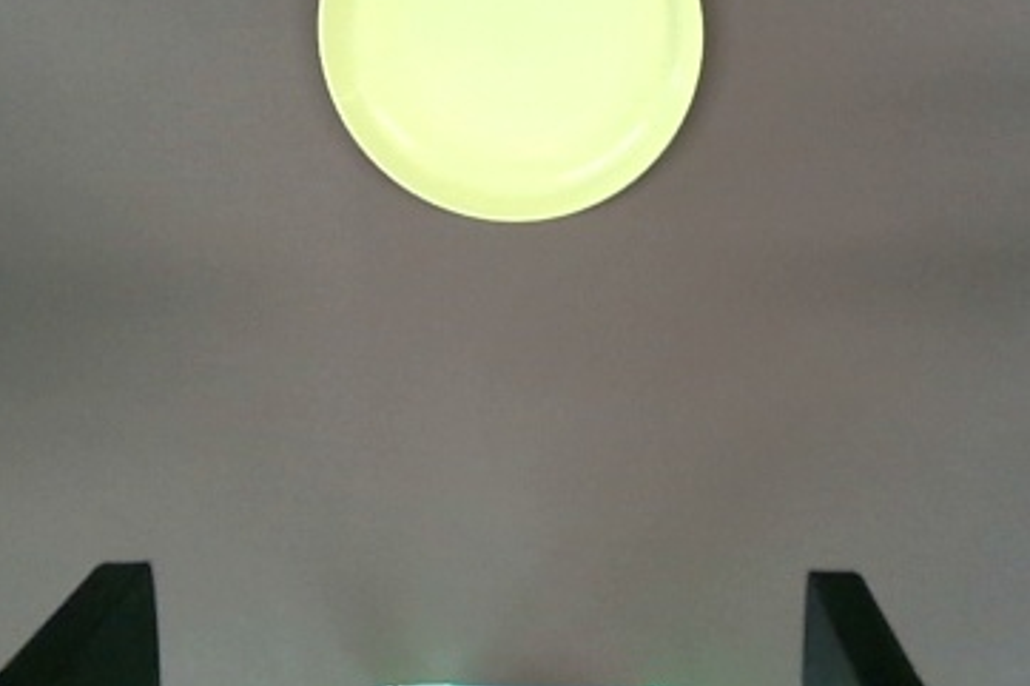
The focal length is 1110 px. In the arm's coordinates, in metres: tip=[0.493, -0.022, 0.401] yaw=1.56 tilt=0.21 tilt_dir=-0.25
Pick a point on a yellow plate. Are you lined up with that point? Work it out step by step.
Yellow plate: pixel (510, 9)
Spot straight below the gripper: (574, 63)
Gap right in the picture ≈ -0.031 m
Gap up in the picture ≈ 0.027 m
Picture right, in the arm's axes = (cos(yaw), sin(yaw)) = (cos(1.56), sin(1.56)) = (0.011, 1.000)
Picture up, in the arm's axes = (-sin(yaw), cos(yaw)) = (-1.000, 0.011)
Move = gap right × picture right + gap up × picture up = -0.031 × (0.011, 1.000) + 0.027 × (-1.000, 0.011) = (-0.027, -0.031) m
Goal = tip + move = (0.493, -0.022) + (-0.027, -0.031) = (0.466, -0.053) m
Distance to move = √((-0.027)² + (-0.031)²) = 0.041 m
Lined up (within 0.02 m)? 0.041 ≥ 0.02, so no
